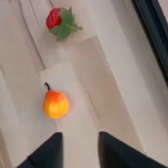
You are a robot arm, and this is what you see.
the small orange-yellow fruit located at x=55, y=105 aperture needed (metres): 0.030
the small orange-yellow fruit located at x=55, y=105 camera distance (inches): 9.3
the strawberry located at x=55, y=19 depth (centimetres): 23.2
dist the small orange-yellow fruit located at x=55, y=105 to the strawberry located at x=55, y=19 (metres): 0.097
